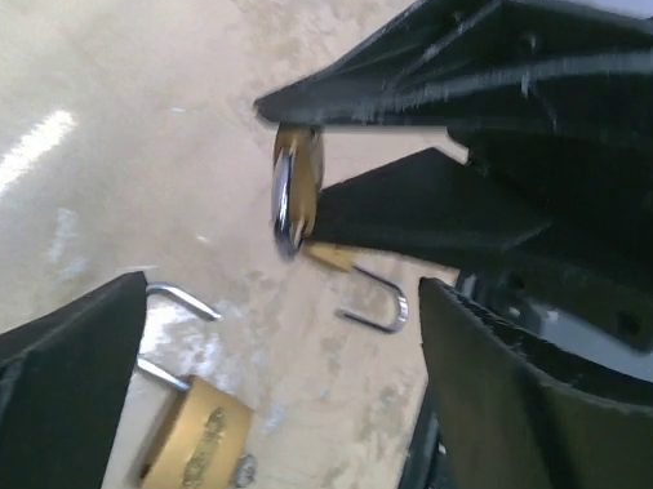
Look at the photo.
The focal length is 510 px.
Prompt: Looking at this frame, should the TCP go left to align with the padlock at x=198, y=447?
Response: Yes

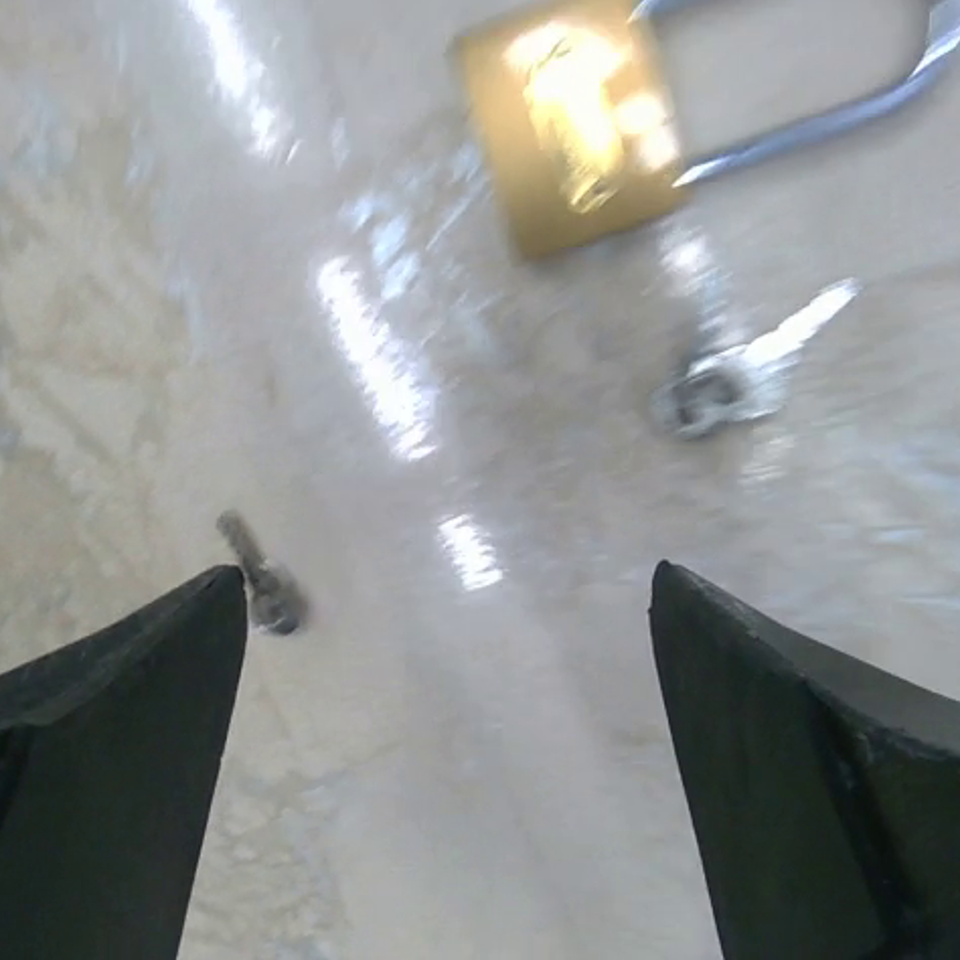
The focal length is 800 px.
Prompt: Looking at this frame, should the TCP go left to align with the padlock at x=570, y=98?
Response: No

